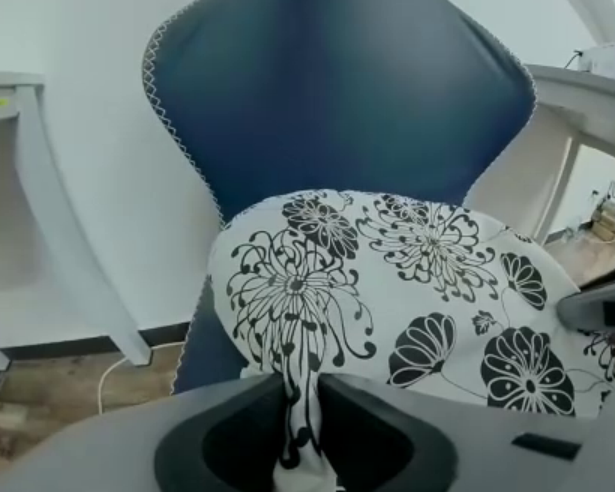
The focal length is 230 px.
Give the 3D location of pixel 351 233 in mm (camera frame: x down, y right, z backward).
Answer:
(-10, 34, -173)

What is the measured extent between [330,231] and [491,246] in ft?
0.55

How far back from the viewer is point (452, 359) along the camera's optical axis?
0.414 ft

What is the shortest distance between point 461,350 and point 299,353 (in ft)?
0.38

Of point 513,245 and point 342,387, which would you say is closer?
point 342,387

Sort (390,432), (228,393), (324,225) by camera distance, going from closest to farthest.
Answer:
(390,432)
(228,393)
(324,225)

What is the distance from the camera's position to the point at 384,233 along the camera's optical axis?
187 mm

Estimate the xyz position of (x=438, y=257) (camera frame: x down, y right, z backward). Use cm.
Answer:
(0.9, 11.4, -18.2)

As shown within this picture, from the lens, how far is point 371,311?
0.444 ft

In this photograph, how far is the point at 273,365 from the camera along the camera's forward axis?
10.1 centimetres

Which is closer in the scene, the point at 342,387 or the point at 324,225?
the point at 342,387

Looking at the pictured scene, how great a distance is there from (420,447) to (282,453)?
0.07m

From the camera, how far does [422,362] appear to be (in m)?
0.12

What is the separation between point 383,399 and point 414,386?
0.213ft

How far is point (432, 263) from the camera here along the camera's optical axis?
0.17 metres

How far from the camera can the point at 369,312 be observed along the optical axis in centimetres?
13.5

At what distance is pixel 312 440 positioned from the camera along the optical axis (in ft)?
0.27
